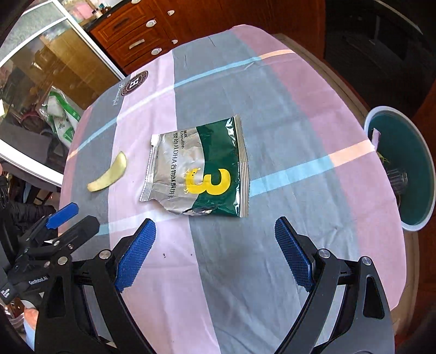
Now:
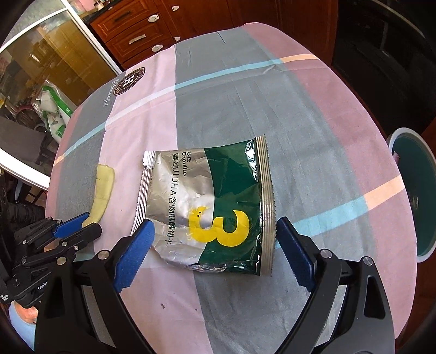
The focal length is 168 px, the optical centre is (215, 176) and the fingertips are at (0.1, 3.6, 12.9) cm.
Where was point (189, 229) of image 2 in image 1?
[186, 185]
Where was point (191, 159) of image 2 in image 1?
[187, 135]
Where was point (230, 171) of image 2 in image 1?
[215, 141]
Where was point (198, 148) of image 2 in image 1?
[191, 127]
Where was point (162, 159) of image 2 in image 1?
[165, 139]
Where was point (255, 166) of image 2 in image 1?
[233, 136]
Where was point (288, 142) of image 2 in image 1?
[261, 118]
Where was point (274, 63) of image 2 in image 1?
[254, 60]
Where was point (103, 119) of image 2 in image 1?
[114, 115]
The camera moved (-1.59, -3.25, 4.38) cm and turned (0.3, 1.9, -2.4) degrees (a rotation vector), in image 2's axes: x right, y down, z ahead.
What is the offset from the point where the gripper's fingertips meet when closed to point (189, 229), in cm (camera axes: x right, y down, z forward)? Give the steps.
In image 1: (186, 185)
Lens distortion: small
Without the rotation = (186, 185) rotated by (-0.3, -1.9, 2.4) degrees = (180, 185)
Disparity in y = 185 - 229 = -44 px
Pixels from centre = 185 - 176 = 9 px
Depth = (focal length * move down - pixels from centre * move ahead) / disparity = (168 * (-3.25) - 9 * 4.38) / (-44) = (-546 - 39.42) / (-44) = -585.42 / (-44) = 13.3 cm
Right of the camera: about -2.2 cm
Down from the camera: about 4.4 cm
From the fingertips = (right, down, depth) - fingertips = (-2.2, 4.4, 13.3) - (0.1, 3.6, 12.9) = (-2.3, 0.8, 0.4) cm
Between the fingers? maybe
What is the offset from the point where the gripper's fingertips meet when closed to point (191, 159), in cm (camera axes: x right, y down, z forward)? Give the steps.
In image 1: (187, 135)
Lens distortion: small
Without the rotation = (187, 135) rotated by (-0.3, -1.9, 2.4) degrees = (183, 134)
Disparity in y = 134 - 159 = -25 px
Pixels from centre = 134 - 176 = -42 px
Depth = (focal length * move down - pixels from centre * move ahead) / disparity = (168 * (-3.25) - (-42) * 4.38) / (-25) = (-546 - (-183.96)) / (-25) = -362.04 / (-25) = 14.5 cm
Right of the camera = (x - centre x) * depth / focal length = (191 - 215) * 14.5 / 168 = -2.1 cm
Down from the camera = (y - centre y) * depth / focal length = (159 - 176) * 14.5 / 168 = -1.5 cm
From the fingertips = (right, down, depth) - fingertips = (-2.1, -1.5, 14.5) - (0.1, 3.6, 12.9) = (-2.2, -5.1, 1.6) cm
Between the fingers? no
